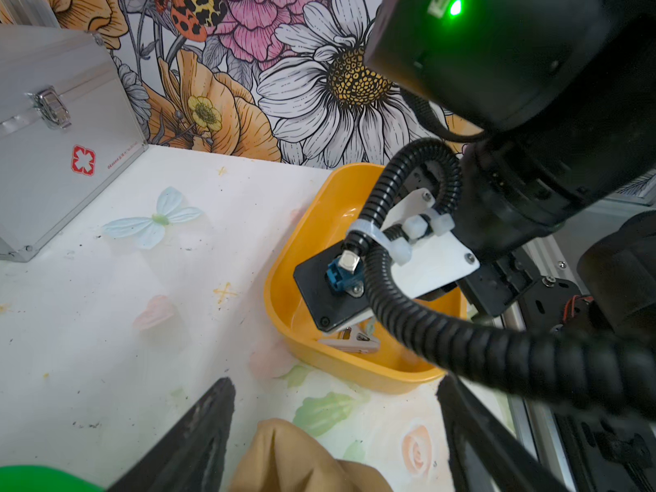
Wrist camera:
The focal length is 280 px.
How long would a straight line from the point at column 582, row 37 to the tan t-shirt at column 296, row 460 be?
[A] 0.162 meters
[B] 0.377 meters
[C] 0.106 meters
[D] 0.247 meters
[A]
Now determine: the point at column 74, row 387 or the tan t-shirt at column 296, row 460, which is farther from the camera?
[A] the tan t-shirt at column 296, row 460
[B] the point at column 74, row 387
[B]
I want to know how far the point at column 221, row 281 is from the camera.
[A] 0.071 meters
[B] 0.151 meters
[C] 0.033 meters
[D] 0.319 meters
[D]
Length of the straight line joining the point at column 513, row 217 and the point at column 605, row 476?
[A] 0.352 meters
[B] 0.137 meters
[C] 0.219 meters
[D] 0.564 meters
[C]
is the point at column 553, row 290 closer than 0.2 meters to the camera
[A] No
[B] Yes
[A]
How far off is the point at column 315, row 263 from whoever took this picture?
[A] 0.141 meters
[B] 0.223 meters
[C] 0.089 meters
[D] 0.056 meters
[A]
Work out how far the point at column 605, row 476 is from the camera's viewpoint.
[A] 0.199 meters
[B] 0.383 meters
[A]
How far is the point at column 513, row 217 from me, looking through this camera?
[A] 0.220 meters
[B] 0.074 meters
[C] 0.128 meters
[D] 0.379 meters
[C]
